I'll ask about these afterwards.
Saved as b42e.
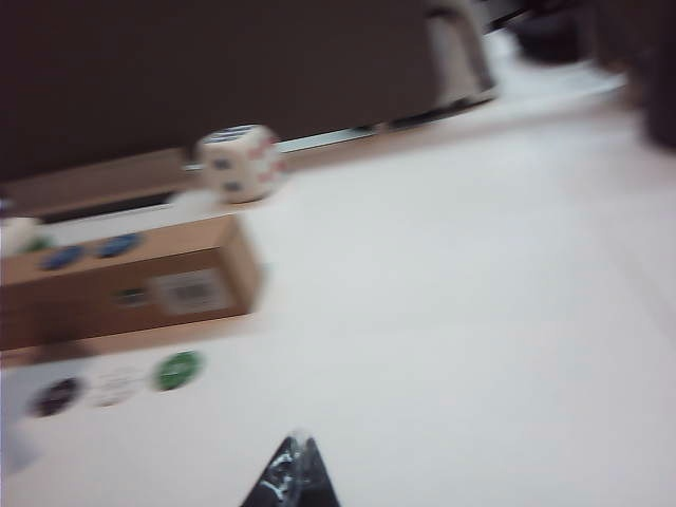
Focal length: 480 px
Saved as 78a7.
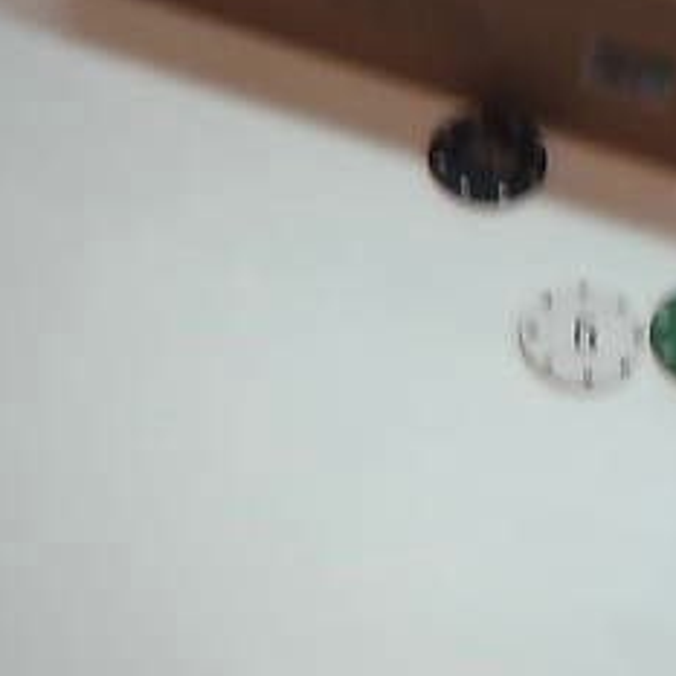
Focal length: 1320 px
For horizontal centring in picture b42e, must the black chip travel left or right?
right
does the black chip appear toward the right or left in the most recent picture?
right
